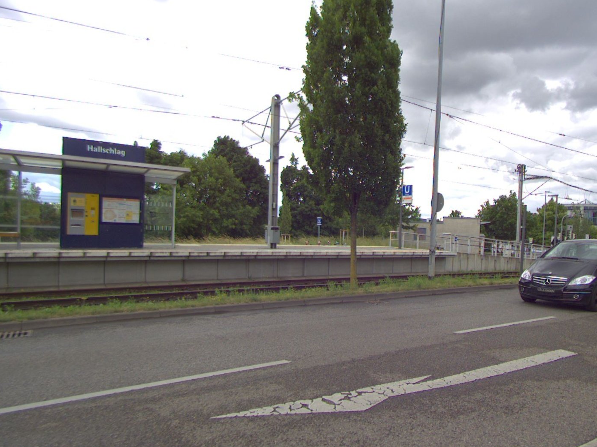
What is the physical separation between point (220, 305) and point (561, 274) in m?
7.86

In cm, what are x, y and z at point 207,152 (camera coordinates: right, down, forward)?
(-780, -585, 3766)

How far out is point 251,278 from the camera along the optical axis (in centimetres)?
1470

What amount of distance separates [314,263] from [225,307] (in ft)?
30.8

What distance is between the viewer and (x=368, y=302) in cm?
924

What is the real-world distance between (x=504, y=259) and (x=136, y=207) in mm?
19951

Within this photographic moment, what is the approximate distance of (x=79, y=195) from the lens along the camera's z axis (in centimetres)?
1498

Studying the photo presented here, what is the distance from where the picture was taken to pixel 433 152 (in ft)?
42.7

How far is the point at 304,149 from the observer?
11691mm

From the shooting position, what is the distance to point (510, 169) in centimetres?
3302

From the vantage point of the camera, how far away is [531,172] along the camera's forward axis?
34451 millimetres

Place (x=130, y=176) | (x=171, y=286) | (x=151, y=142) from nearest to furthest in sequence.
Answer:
(x=171, y=286) < (x=130, y=176) < (x=151, y=142)

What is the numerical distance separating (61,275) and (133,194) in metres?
3.76

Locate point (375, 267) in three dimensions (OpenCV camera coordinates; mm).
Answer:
(3560, 1963, 19221)

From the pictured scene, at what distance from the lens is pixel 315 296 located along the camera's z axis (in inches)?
368

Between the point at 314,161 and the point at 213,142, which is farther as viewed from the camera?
the point at 213,142

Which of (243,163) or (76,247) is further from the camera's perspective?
(243,163)

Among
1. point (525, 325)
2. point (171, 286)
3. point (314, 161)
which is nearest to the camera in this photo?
point (525, 325)

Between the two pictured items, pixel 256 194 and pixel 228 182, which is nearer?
pixel 228 182

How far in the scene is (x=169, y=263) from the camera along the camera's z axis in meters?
14.7

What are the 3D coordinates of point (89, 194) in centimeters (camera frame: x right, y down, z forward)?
(-707, -92, 1515)

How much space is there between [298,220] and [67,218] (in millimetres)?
33193

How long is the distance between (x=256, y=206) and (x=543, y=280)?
3042cm
